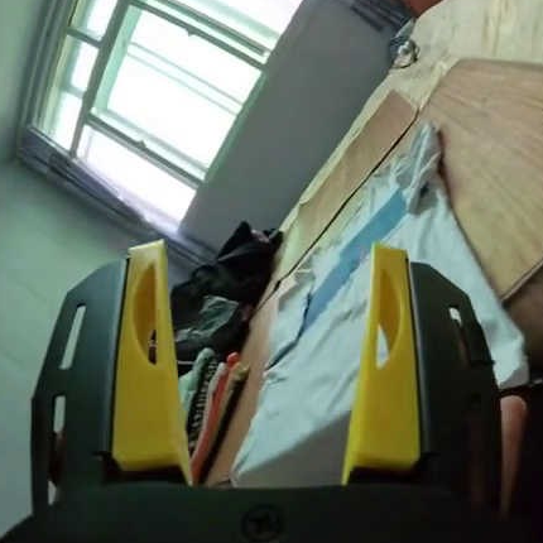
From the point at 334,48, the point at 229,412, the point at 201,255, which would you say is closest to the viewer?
the point at 229,412

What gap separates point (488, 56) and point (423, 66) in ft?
1.719

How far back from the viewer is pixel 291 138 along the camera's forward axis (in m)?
2.458

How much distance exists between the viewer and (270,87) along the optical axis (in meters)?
2.299

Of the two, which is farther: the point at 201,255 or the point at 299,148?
the point at 201,255

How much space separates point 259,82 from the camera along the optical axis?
2.306m

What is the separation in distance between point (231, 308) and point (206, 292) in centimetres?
18.4

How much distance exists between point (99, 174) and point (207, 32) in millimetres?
1657

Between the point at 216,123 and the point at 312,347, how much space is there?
2.582 m

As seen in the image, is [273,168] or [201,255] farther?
[201,255]

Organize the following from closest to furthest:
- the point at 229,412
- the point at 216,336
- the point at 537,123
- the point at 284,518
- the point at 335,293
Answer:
the point at 284,518 < the point at 537,123 < the point at 335,293 < the point at 229,412 < the point at 216,336

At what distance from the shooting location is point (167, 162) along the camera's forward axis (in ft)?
9.581

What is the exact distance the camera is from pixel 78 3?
222.9cm

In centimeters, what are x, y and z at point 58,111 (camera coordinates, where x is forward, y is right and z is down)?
(292.5, -213.4, -157.3)

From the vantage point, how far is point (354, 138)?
1.551m

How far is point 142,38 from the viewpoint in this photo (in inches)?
96.31

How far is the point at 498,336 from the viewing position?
0.892 feet

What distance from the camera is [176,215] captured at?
3250 millimetres

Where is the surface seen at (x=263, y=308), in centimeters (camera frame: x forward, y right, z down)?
(133.5, -3.1, 14.1)

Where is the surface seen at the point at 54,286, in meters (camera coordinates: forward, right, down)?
(2.509, -1.729, 0.127)

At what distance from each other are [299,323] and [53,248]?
107.08 inches

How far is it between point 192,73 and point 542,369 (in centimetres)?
300.4
